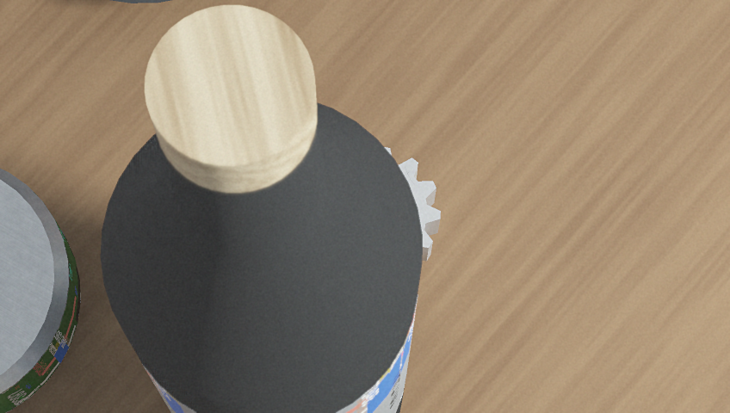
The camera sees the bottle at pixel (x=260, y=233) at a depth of 36.8 centimeters.
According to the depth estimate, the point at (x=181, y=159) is 32.8 centimeters from the camera.
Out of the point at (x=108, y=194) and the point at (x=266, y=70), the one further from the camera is the point at (x=108, y=194).
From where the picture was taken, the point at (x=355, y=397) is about 46.0 centimeters away.
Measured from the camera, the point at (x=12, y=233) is 59.4 centimeters away.
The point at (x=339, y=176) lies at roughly 39.7 centimeters from the camera.
